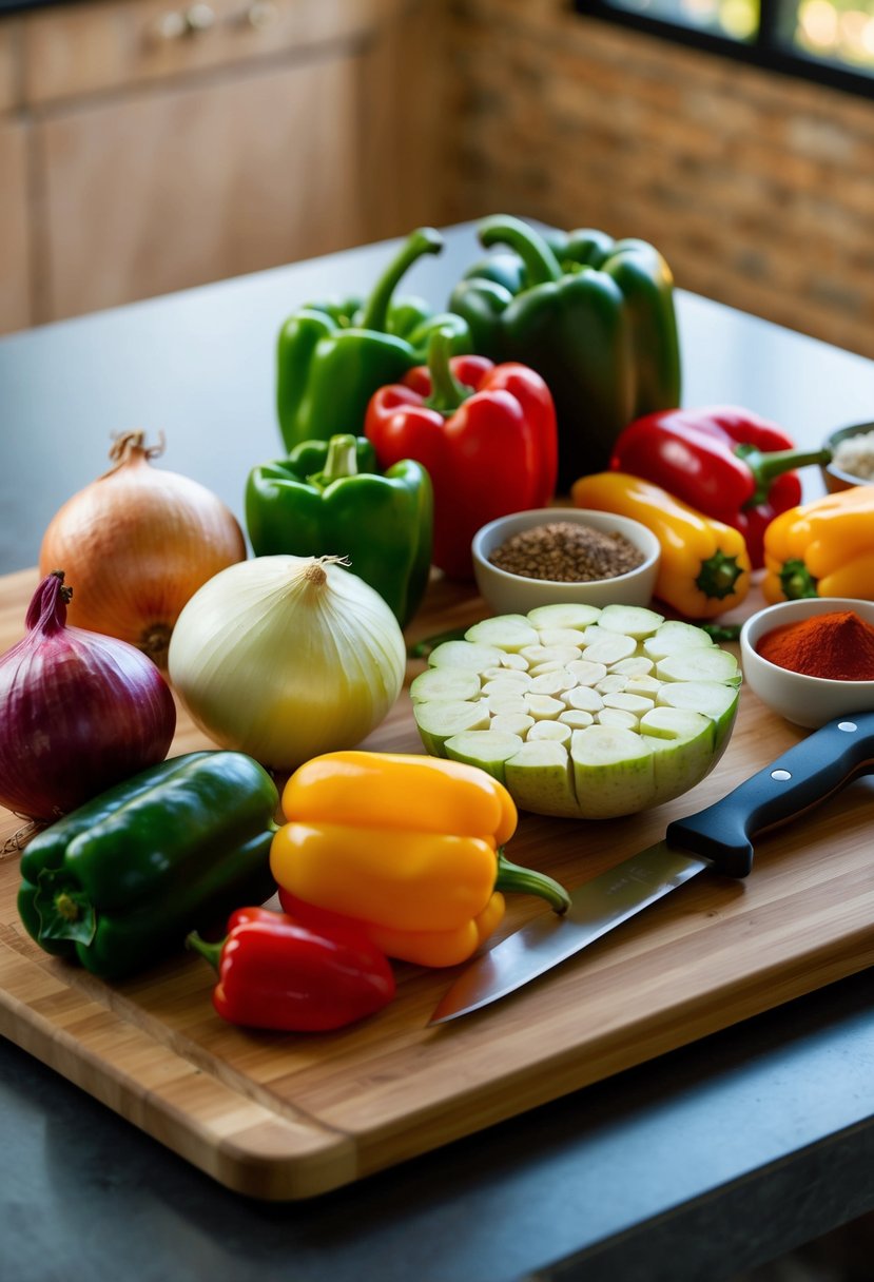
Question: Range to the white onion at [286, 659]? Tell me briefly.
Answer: Estimated at 99.6 centimetres.

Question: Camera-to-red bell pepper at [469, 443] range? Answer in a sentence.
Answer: I'd say 116.6 centimetres.

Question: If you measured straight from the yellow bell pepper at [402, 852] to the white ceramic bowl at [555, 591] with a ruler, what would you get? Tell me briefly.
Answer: Estimated: 23.1 centimetres.

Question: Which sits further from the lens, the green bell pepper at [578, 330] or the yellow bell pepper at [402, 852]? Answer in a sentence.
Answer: I'd go with the green bell pepper.

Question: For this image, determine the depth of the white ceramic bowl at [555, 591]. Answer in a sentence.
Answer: Its depth is about 110.2 centimetres.

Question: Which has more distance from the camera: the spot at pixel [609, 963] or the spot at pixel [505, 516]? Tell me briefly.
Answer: Probably the spot at pixel [505, 516].

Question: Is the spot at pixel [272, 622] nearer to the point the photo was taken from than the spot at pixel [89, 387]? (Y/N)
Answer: Y

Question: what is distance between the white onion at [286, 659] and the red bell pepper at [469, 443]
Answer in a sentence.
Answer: That's roughly 20.8 centimetres.

